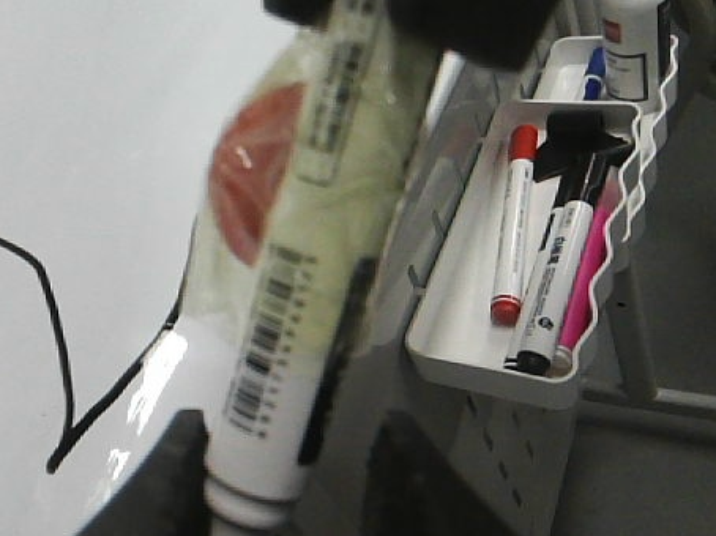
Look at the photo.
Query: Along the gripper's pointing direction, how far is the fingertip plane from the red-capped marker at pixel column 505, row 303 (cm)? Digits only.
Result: 27.4
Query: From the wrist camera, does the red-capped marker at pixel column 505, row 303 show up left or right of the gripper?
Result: right
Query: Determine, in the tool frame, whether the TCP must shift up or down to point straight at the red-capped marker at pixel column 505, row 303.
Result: down
